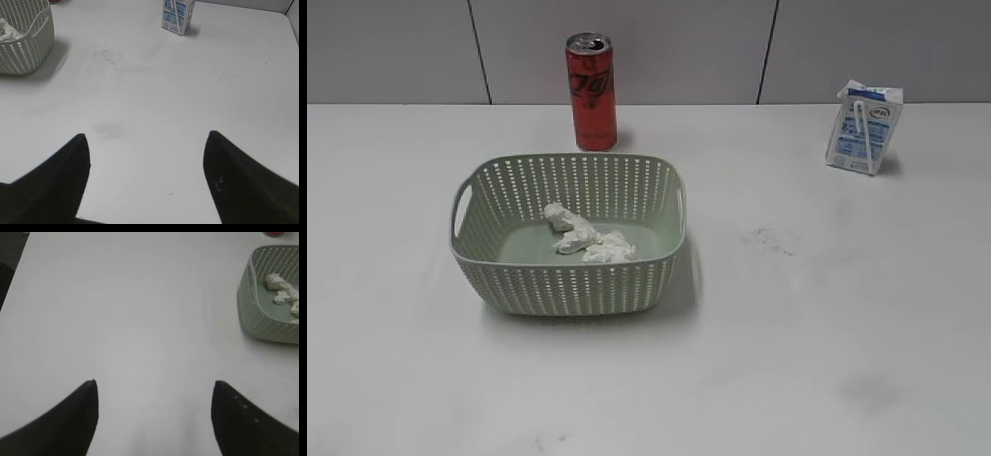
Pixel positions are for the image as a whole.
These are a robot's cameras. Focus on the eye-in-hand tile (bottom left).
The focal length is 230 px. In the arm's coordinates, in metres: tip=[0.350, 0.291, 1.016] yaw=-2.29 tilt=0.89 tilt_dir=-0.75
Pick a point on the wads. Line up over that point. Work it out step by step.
Wads: at (281, 298)
Where the gripper would land: (145, 445)
Error right in the picture ≈ 0.255 m
Error up in the picture ≈ 0.259 m
Picture right, in the arm's axes = (cos(yaw), sin(yaw)) = (cos(-2.29), sin(-2.29)) = (-0.659, -0.752)
Picture up, in the arm's axes = (-sin(yaw), cos(yaw)) = (0.752, -0.659)
Move = error right × picture right + error up × picture up = 0.255 × (-0.659, -0.752) + 0.259 × (0.752, -0.659) = (0.027, -0.362) m
Goal = tip + move = (0.350, 0.291) + (0.027, -0.362) = (0.377, -0.071) m
Distance to move = √(0.027² + (-0.362)²) = 0.363 m
Lined up already (within 0.02 m)? 0.363 ≥ 0.02, so no
